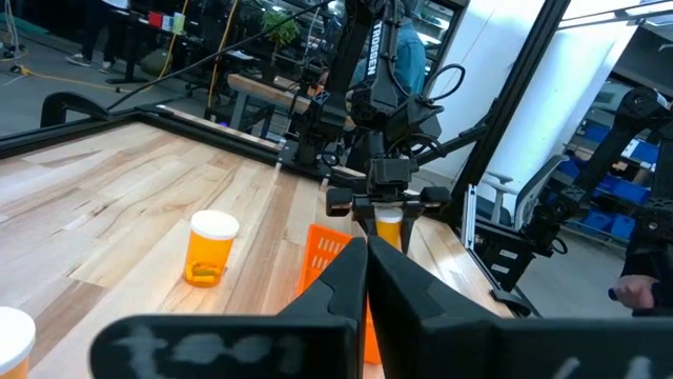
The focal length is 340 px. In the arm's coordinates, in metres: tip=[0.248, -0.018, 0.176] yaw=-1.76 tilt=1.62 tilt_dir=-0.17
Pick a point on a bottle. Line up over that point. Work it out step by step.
Bottle: at (388, 225)
Going straight down, the gripper lands: below the picture
Gap right in the picture: about 0.107 m
Gap up in the picture: about 0.366 m
Picture right, in the arm's axes = (cos(yaw), sin(yaw)) = (cos(-1.76), sin(-1.76)) = (-0.188, -0.982)
Picture up, in the arm's axes = (-sin(yaw), cos(yaw)) = (0.982, -0.188)
Move = gap right * picture right + gap up * picture up = 0.107 * (-0.188, -0.982) + 0.366 * (0.982, -0.188) = (0.339, -0.174) m
Target = tip + move = (0.248, -0.018) + (0.339, -0.174) = (0.587, -0.192) m
Length of the move = sqrt(0.339^2 + (-0.174)^2) = 0.381 m
Lined up already (within 0.02 m)? 0.381 >= 0.02, so no
